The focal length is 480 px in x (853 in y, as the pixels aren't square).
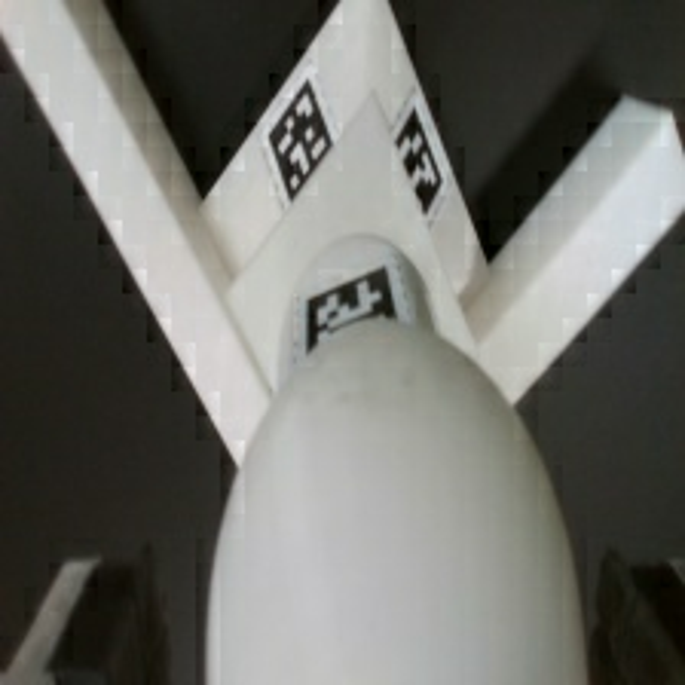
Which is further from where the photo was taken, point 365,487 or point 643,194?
point 643,194

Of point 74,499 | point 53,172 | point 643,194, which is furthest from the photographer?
point 74,499

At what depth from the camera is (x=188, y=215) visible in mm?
182

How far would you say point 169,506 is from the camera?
229 mm

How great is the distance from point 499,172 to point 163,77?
13.7cm

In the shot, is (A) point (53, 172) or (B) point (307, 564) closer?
(B) point (307, 564)

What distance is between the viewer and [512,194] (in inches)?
8.02

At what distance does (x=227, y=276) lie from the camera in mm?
194

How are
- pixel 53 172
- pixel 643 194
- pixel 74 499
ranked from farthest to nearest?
pixel 74 499 > pixel 53 172 > pixel 643 194

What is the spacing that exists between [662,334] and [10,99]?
281 millimetres

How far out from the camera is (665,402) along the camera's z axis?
226 mm

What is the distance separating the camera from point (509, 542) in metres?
0.063

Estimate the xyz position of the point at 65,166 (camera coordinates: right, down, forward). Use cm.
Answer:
(-11.4, -3.9, 19.6)

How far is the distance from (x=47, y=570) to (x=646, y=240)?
27.4cm

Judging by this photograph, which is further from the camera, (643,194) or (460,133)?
(460,133)

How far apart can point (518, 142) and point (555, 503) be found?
0.470 feet

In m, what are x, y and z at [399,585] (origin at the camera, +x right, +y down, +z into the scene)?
(0.006, 0.017, 0.057)

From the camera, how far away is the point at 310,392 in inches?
2.79

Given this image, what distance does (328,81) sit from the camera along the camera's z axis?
0.178 meters

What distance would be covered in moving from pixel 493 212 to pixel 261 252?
10.9cm

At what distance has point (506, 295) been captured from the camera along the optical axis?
188 mm

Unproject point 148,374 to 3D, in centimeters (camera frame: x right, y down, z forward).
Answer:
(-8.9, 0.9, 21.6)

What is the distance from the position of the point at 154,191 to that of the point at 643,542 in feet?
0.797
